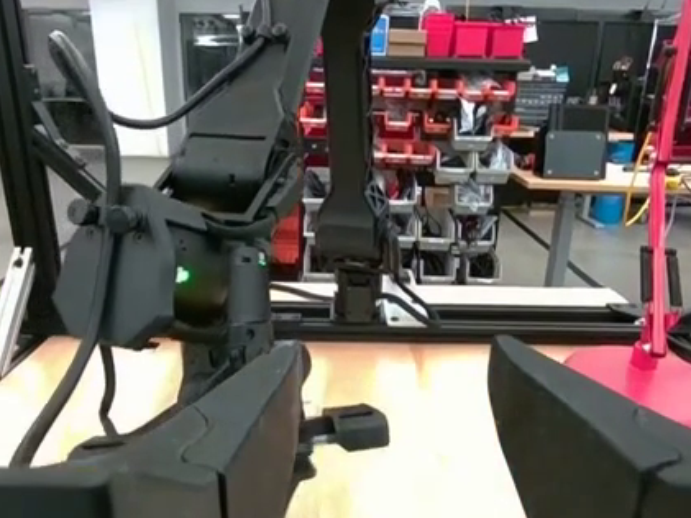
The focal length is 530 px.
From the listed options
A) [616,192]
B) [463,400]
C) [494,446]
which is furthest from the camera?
[616,192]

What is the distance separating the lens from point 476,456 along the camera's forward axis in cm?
42.5

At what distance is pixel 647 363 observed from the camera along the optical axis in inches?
19.80

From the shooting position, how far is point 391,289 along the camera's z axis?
2.152 feet

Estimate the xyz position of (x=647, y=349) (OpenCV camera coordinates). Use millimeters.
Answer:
(280, 85, 490)

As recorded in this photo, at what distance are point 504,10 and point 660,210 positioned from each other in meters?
4.56

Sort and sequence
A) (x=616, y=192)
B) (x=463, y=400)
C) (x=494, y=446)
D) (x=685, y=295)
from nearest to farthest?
(x=494, y=446), (x=463, y=400), (x=616, y=192), (x=685, y=295)

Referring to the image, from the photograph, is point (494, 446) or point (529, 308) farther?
point (529, 308)

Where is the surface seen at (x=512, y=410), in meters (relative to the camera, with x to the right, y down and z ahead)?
(0.029, 0.026, 0.092)

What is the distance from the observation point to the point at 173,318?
0.810 ft

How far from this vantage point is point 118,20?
4.79m

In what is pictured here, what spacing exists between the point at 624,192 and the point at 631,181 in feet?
0.30

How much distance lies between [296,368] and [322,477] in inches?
13.37

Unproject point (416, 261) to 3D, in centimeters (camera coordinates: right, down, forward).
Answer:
(29.9, 1.1, 226.5)

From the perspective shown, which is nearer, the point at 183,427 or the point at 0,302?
the point at 183,427

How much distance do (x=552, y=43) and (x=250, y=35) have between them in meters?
4.66

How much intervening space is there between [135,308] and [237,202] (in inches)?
3.62

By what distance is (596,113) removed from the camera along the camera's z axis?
212.1cm

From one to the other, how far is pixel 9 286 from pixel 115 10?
5.11m

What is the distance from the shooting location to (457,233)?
2.21 m

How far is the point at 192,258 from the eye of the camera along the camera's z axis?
270 millimetres

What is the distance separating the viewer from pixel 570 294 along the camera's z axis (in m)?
0.73

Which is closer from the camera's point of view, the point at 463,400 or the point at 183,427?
the point at 183,427
